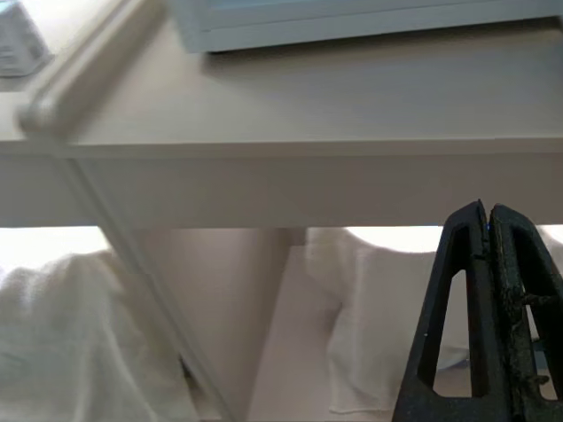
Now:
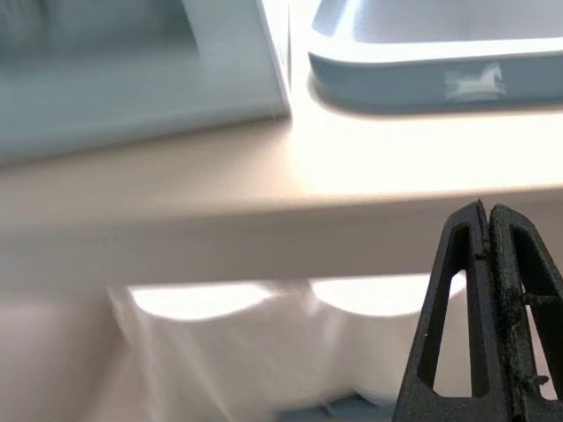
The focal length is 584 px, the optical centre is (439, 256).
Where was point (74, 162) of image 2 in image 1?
[390, 78]
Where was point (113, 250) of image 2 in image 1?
[453, 172]
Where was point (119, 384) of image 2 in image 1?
[285, 316]
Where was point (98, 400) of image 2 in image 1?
[268, 331]
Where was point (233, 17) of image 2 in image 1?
out of view
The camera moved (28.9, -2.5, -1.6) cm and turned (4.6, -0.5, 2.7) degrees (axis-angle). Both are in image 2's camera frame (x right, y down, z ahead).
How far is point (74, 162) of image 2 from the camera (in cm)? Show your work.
Match in image 1: (390, 78)
Lens distortion: small
Corrected for the turn = (390, 78) rotated by (-4.6, 0.5, -2.7) degrees = (389, 131)
Disparity in x = 389 - 74 = 315 px
Pixels from centre = 389 - 439 = -50 px
Depth = (focal length * move right - pixels from centre * move ahead) / disparity = (584 * 28.9 - (-50) * (-1.6)) / 315 = (16877.6 - 80) / 315 = 16797.6 / 315 = 53.3 cm
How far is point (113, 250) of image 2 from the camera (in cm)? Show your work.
Match in image 1: (453, 172)
Lens distortion: small
Corrected for the turn = (453, 172) rotated by (-4.6, 0.5, -2.7) degrees = (455, 219)
Disparity in x = 455 - 113 = 342 px
Pixels from centre = 455 - 439 = 16 px
Depth = (focal length * move right - pixels from centre * move ahead) / disparity = (584 * 28.9 - 16 * (-1.6)) / 342 = (16877.6 - (-25.6)) / 342 = 16903.2 / 342 = 49.4 cm
